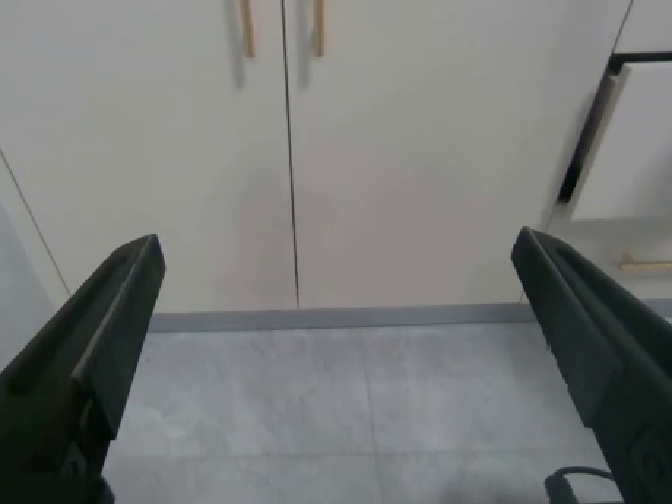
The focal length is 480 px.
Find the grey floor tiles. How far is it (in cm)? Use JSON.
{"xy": [322, 395], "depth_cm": 90.6}
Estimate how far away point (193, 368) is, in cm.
94.8
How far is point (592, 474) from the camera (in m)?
0.77
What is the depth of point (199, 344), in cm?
99.0
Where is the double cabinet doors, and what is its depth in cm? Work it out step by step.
Position in the image: (276, 119)
Endpoints: (5, 155), (569, 155)
Size in pixels = 569 − 5 = 564 px
Real size ≈ 81.7 cm
Depth = focal length × real size ÷ size in pixels = 480 × 81.7 ÷ 564 = 69.5 cm
